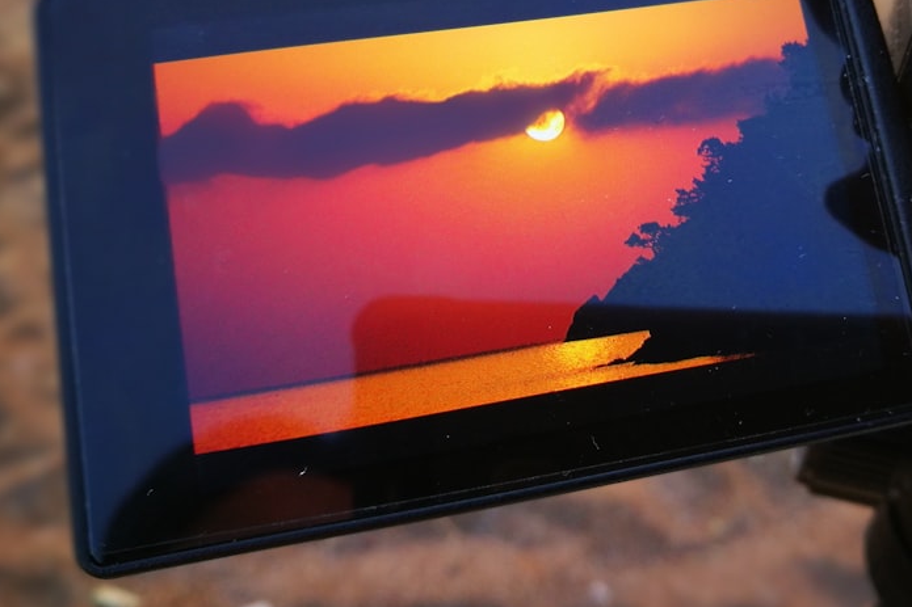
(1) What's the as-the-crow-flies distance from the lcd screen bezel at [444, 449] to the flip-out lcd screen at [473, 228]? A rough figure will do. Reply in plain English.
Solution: Close to 2 cm.
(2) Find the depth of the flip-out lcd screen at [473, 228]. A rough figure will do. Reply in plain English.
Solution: Roughly 16 cm from the viewpoint.
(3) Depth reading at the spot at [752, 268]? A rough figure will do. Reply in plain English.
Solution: Close to 16 cm.
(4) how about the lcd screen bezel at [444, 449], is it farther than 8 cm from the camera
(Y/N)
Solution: Y.
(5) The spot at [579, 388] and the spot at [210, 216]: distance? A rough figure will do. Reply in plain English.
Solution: Roughly 4 cm in a straight line.
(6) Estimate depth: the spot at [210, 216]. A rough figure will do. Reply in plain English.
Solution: Approximately 16 cm.
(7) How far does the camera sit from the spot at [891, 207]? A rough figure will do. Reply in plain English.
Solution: The spot at [891, 207] sits about 16 cm away.
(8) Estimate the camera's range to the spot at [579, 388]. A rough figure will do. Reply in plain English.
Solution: Depth: 16 cm.
